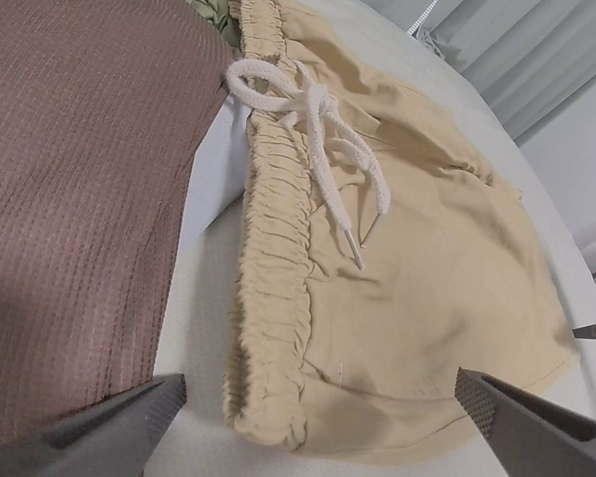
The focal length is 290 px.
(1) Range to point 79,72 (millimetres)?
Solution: ~86mm.
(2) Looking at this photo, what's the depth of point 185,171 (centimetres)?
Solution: ~11.4cm.
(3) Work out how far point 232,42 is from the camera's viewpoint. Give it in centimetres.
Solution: ~18.6cm.
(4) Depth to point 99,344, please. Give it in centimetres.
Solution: ~7.0cm.
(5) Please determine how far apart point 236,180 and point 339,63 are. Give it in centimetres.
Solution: ~13.9cm.
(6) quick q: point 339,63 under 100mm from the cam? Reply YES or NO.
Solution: NO.
